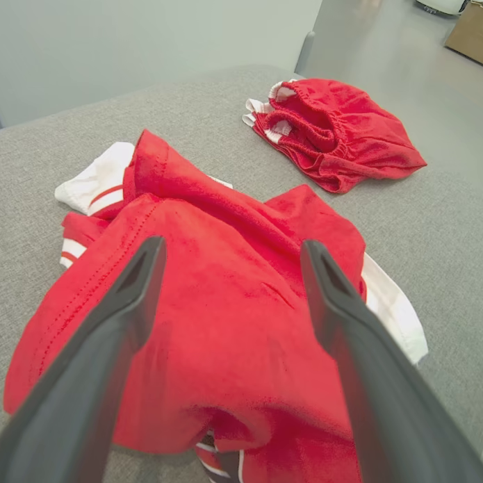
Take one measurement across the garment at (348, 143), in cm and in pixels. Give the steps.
True size ≈ 16.1 cm
Edge pixels: (277, 84), (391, 179)
Apparent size = sqrt((391 - 277)^2 + (179 - 84)^2) = 148 px
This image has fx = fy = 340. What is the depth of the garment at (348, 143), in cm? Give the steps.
Depth = focal length * true size / apparent size = 340 * 16.1 / 148 = 37.0 cm
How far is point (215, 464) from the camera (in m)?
0.166
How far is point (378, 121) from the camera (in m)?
0.351
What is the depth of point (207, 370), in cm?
13.0
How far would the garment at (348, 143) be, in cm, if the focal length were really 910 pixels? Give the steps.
Depth = focal length * true size / apparent size = 910 * 16.1 / 148 = 99.0 cm
